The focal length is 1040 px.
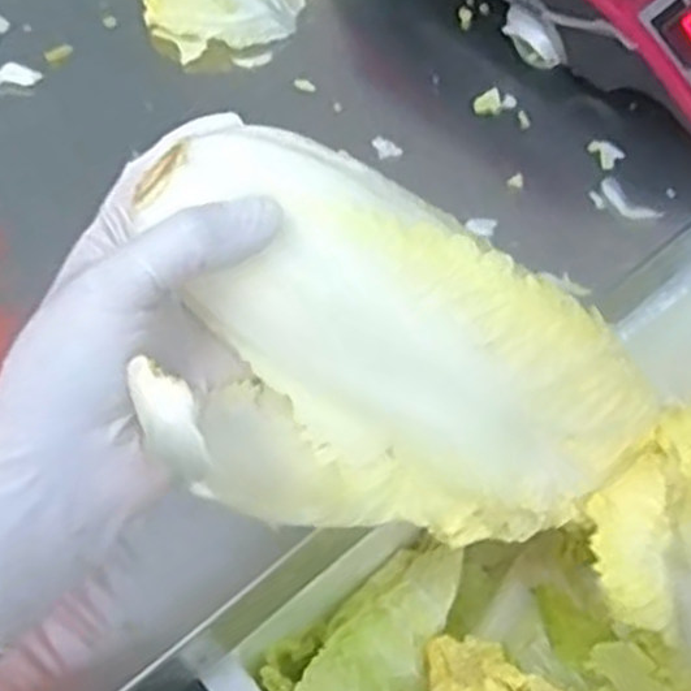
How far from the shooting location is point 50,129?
64.4 centimetres

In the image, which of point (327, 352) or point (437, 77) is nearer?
point (327, 352)

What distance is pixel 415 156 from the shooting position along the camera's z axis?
601mm

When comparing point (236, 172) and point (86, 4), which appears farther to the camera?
point (86, 4)

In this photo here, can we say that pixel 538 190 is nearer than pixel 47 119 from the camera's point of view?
Yes

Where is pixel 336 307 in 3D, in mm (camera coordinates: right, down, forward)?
(-3, -13, 351)

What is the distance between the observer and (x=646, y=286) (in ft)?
1.898

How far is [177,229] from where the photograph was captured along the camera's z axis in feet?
1.046

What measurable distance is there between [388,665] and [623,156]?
315 mm

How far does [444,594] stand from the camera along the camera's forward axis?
538 mm

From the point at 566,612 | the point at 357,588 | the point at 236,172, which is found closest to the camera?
the point at 236,172

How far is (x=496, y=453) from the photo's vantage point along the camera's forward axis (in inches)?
14.61

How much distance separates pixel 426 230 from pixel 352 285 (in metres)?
0.035

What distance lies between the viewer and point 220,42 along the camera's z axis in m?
0.658

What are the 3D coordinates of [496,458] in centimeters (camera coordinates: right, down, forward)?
(5.5, 4.1, 37.1)

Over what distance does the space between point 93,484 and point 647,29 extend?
1.283ft

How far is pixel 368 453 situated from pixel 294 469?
3.1cm

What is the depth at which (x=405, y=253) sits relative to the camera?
0.355 meters

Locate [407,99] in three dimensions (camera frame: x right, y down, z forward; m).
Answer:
(0.038, -0.147, 0.630)

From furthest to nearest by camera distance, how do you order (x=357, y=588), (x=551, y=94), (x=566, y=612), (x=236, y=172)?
(x=551, y=94) → (x=357, y=588) → (x=566, y=612) → (x=236, y=172)

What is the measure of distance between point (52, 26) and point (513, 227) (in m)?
0.331

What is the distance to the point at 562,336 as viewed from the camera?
385 mm

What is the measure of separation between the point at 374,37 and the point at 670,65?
7.84 inches
